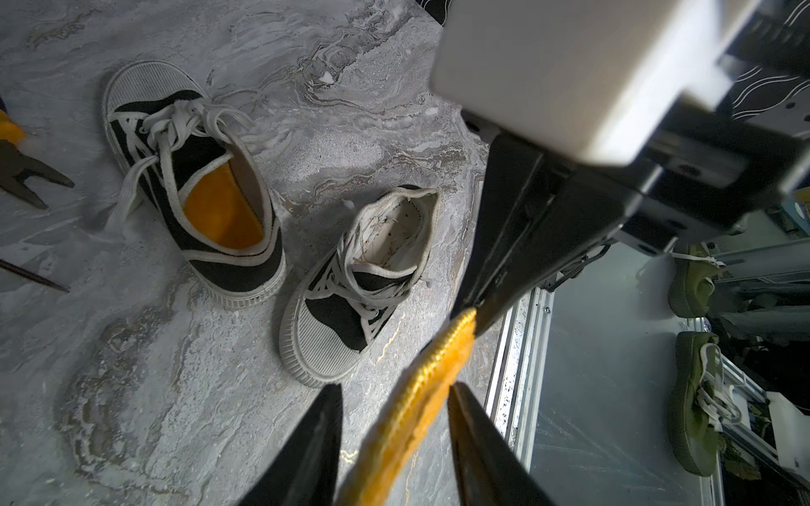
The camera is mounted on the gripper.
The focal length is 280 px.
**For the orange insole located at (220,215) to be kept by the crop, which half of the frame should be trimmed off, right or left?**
right

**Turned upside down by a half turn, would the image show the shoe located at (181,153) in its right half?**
yes

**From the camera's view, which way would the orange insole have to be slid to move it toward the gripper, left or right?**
right

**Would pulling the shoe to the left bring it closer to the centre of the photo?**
no

